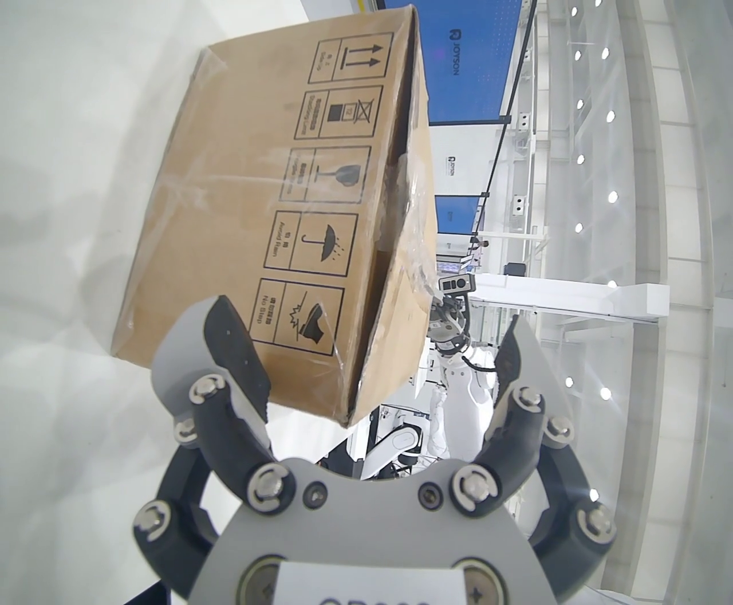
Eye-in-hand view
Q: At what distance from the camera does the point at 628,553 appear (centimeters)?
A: Estimated at 414.7 centimeters.
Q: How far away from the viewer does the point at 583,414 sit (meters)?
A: The point at 583,414 sits about 5.557 meters away.
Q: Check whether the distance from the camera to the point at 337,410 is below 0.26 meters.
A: Yes
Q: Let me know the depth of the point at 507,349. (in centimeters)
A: 10.7 centimeters or so.
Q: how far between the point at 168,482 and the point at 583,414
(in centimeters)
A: Around 743.7 centimeters, point to point.
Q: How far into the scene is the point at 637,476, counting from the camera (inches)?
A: I'd say 167.7 inches.
